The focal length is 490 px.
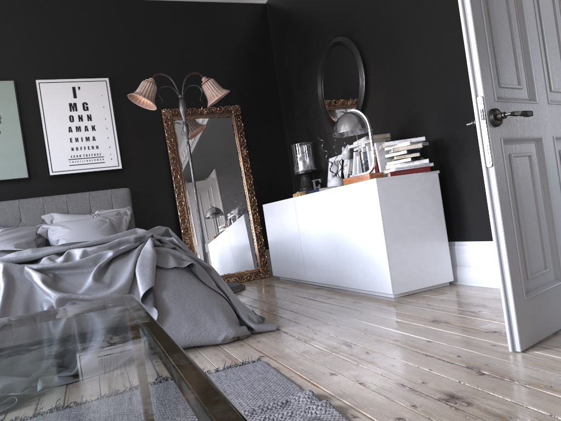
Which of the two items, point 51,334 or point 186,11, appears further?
point 186,11

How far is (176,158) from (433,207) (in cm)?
327

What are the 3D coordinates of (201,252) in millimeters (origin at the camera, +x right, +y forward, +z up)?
(-930, 5749, -381)

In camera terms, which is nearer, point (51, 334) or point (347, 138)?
point (51, 334)

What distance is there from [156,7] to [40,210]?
9.10 feet

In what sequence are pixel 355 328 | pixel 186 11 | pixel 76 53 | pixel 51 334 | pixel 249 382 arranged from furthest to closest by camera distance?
pixel 186 11
pixel 76 53
pixel 355 328
pixel 249 382
pixel 51 334

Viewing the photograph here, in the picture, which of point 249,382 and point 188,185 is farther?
point 188,185

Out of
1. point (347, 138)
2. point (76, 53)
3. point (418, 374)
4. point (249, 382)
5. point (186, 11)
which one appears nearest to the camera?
point (418, 374)

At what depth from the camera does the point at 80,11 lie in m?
5.55

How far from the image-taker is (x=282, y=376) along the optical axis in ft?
7.09

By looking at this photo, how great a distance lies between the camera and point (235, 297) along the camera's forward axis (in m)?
3.27

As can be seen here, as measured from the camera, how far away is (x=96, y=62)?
220 inches

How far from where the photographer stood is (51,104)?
5.34 meters

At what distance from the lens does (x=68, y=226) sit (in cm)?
477

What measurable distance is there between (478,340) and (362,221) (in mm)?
1551

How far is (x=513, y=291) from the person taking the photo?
2024 mm

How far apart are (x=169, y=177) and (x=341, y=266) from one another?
8.75ft

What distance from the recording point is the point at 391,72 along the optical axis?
417 cm

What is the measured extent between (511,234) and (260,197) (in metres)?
4.39

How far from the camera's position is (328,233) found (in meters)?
4.24

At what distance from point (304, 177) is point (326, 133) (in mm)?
552

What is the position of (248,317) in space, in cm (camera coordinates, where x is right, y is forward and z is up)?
(-22, 333, -67)

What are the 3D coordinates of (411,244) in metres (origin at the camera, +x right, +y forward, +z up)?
(0.96, 3.54, -0.18)
